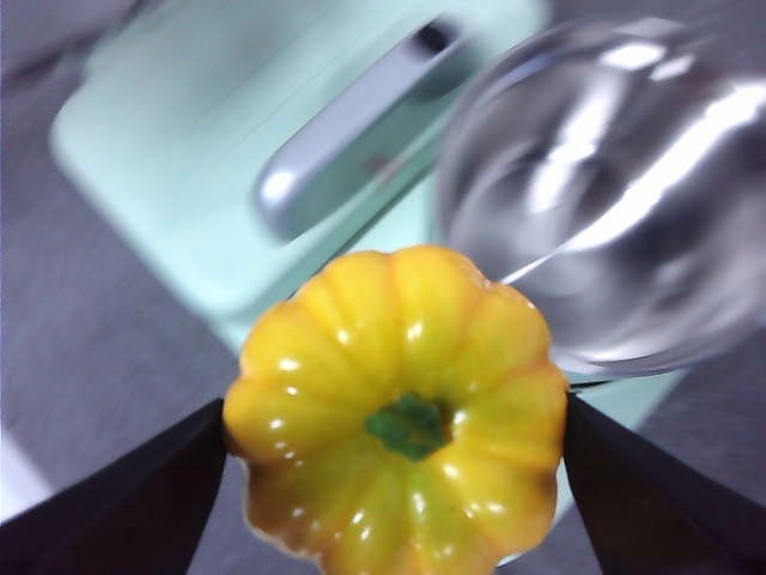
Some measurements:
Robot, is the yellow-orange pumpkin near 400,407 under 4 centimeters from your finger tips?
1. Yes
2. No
1
